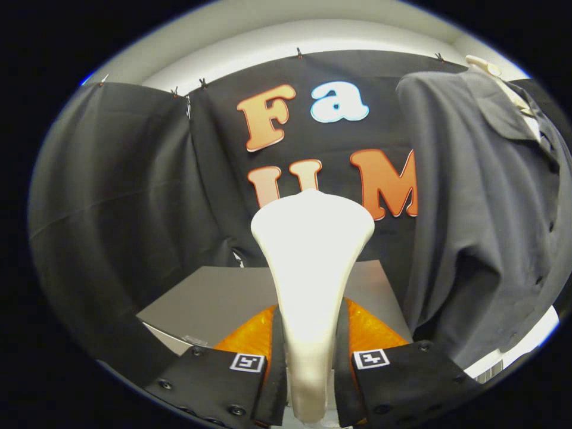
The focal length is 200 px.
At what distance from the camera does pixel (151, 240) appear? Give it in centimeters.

About 67.1cm.

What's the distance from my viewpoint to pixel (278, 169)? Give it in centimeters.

About 87.8cm.

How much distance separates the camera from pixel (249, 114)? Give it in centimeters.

About 84.2cm.

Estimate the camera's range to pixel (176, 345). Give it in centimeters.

About 20.8cm.

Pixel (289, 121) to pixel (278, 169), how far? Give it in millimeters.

About 265mm.

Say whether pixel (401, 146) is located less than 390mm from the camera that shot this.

No.

